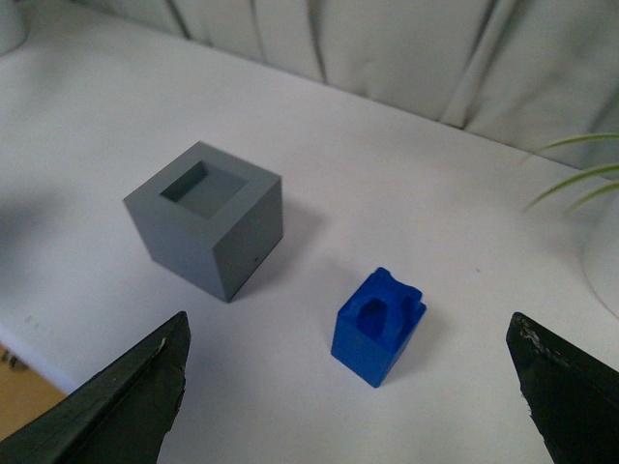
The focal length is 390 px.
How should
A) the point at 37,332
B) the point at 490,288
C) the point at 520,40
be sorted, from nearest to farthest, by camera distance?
the point at 37,332, the point at 490,288, the point at 520,40

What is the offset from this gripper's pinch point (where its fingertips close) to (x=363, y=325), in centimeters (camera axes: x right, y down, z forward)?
(2.7, 3.5, 15.0)

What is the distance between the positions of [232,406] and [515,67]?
1.433 ft

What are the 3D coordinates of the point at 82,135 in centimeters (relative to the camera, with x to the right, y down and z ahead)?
(-29.1, -12.9, 49.0)

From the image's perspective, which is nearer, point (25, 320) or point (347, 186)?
point (25, 320)

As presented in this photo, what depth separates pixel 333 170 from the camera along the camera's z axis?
45.8 centimetres

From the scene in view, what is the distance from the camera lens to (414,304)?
9.61 inches

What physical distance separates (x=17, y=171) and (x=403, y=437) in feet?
1.602

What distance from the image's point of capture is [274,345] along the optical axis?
1.023ft

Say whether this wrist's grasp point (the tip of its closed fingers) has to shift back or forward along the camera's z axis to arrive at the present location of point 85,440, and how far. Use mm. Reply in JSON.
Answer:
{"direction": "back", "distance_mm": 40}

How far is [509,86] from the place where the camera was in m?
0.435

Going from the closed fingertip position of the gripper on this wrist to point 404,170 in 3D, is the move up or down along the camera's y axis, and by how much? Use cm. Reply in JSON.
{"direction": "up", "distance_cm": 10.2}

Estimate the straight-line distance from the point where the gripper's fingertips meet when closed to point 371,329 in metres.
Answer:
0.156

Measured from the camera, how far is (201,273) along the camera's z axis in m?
0.314

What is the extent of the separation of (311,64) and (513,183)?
32.6 cm

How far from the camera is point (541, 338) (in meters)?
0.088

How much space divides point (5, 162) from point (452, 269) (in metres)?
0.515

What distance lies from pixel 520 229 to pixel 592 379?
1.229ft

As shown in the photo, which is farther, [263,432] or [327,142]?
[327,142]

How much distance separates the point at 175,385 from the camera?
90 mm

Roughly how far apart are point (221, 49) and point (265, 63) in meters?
0.094

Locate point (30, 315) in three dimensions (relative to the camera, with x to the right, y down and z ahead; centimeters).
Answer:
(-23.5, 6.7, 32.1)

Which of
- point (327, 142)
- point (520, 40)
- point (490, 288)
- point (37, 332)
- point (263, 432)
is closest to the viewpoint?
point (263, 432)

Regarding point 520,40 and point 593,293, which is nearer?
point 593,293

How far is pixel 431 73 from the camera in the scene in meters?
0.473

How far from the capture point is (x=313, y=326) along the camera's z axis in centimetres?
32.4

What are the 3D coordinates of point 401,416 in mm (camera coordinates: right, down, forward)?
(67, 131, 280)
